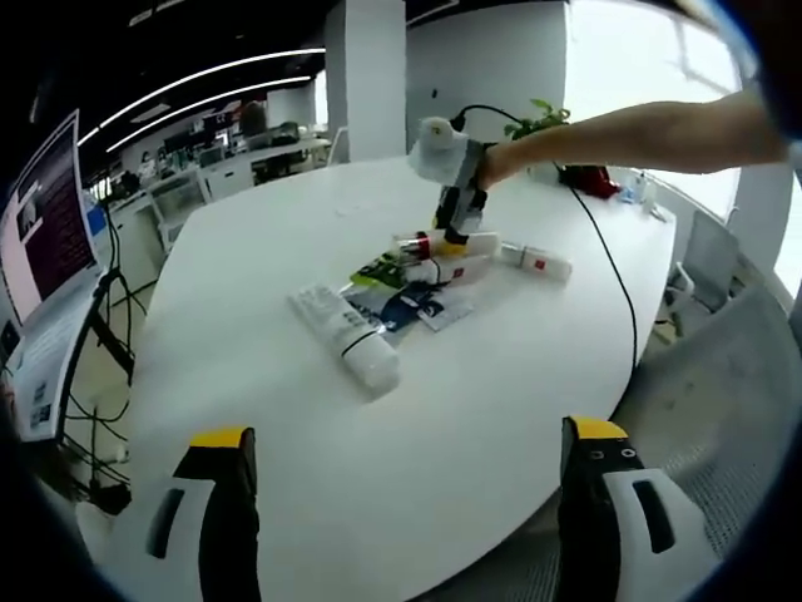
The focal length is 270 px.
### How wide should I open the fingers to get around the big white tube?
1.9 in

### The small white bottle vs the big white tube, which is nearer the lens?
the big white tube

### How much distance separates the camera from the round white table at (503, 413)?
8.3 in

